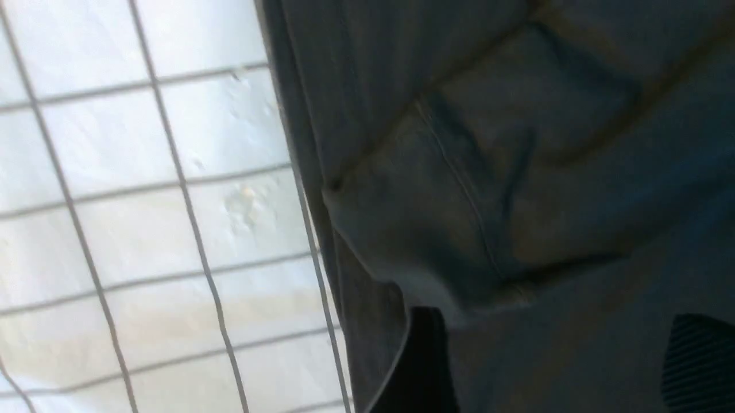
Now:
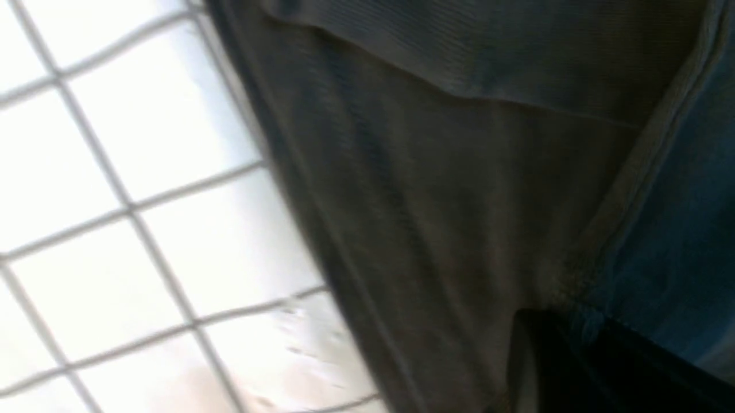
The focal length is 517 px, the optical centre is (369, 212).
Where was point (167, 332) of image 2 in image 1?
[135, 80]
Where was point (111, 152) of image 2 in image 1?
out of view
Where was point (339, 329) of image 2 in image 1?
[272, 102]
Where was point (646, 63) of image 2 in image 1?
out of view
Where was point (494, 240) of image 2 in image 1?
[395, 47]
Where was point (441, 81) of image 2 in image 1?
out of view
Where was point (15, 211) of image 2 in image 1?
out of view
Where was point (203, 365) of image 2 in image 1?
[159, 114]
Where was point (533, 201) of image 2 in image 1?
[425, 22]
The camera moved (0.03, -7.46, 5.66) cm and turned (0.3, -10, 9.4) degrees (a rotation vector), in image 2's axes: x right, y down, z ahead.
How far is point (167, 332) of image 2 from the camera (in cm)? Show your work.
In image 1: (135, 80)
Lens distortion: small
Corrected for the turn = (135, 80) rotated by (-0.3, 10, -9.4) degrees = (220, 121)
Disparity in y = 121 - 332 = -211 px
Pixels from centre = 121 - 212 = -91 px
Depth = (focal length * move down - pixels from centre * move ahead) / disparity = (517 * (-7.46) - (-91) * 5.66) / (-211) = (-3856.82 - (-515.06)) / (-211) = -3341.76 / (-211) = 15.8 cm
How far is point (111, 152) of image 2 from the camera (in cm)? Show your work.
In image 1: out of view, so can't triangulate
Depth by eye ~ 14.2 cm
